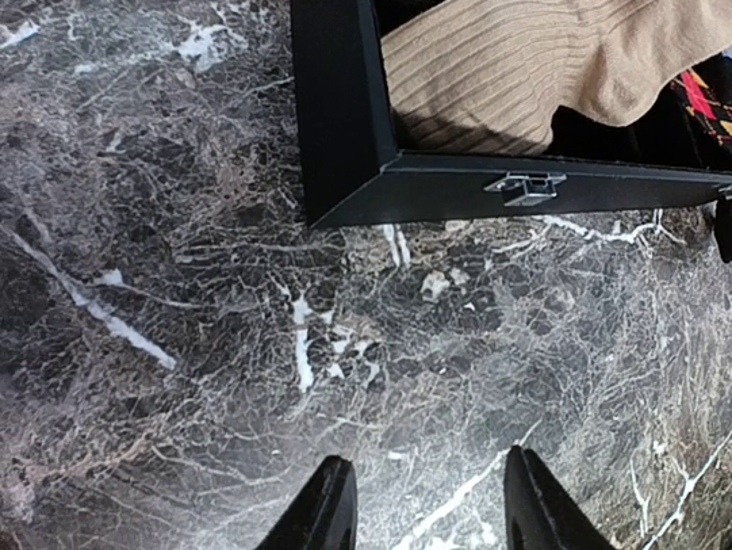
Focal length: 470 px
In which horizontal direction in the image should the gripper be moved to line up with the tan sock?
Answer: right
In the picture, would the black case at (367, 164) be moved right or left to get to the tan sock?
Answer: right
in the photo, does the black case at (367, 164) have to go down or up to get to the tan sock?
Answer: up
